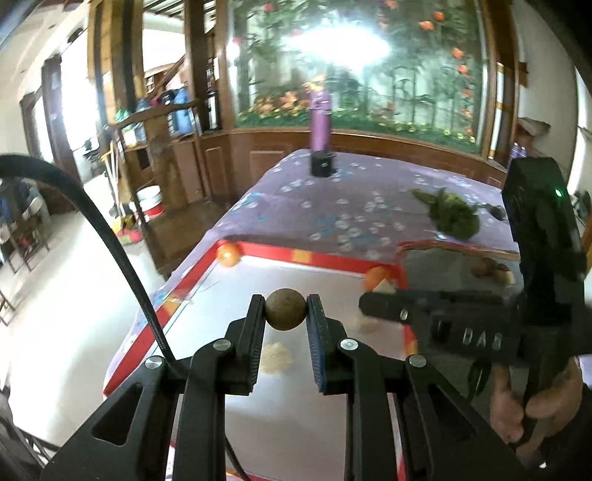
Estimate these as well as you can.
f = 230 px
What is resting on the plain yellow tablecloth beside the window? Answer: The tablecloth is purple and patterned; a purple bottle stands on it.
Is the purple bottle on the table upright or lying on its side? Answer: Upright
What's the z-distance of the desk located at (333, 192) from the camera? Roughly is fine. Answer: ~50cm.
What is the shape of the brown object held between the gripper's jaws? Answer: Round
